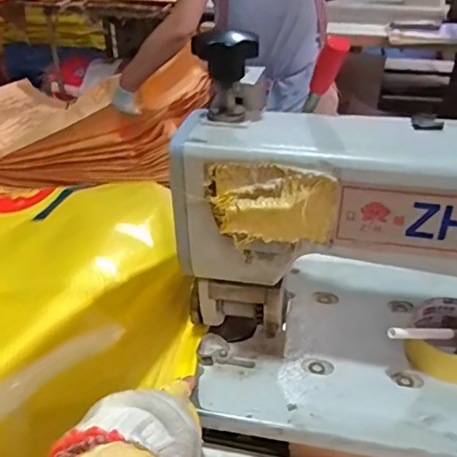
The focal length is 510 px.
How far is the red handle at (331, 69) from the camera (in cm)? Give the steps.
Edges: (342, 36), (314, 94)
True span ≈ 4.6 cm
Span in the image = sqrt((342 - 314)^2 + (94 - 36)^2) = 64 px
Distance = focal length * true span / span in the image = 510 * 4.6 / 64 = 36.7 cm
